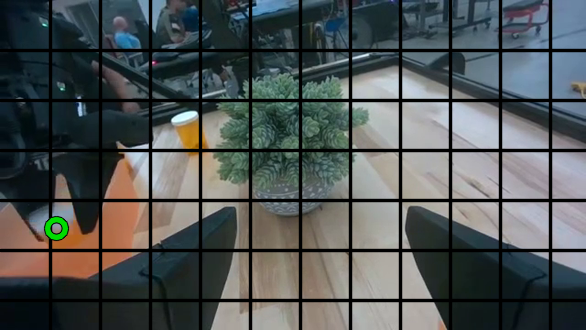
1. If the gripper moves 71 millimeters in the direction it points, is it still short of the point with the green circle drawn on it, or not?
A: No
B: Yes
B
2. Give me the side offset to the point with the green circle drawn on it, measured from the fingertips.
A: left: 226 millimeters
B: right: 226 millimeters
A
